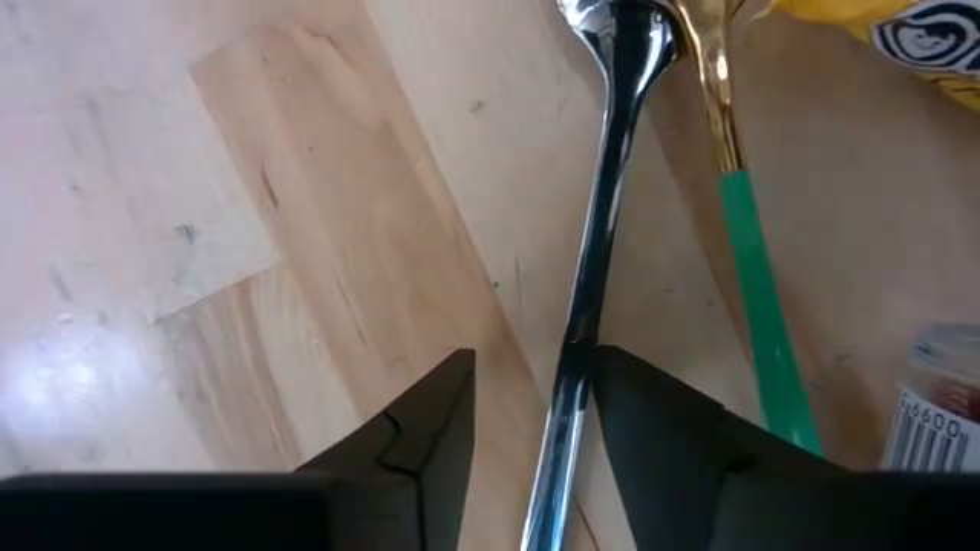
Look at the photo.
[request] what's the in-plane offset to the thin silver metal spoon from the tool tip's line
Use a full sentence.
[reply] The horizontal and vertical correction to target the thin silver metal spoon is 1.3 centimetres right and 6.8 centimetres up.
[request] Relative to where the hand is now, is the green handle left or right? Use a full sentence.
[reply] In the photo, the green handle is found to the right of the gripper.
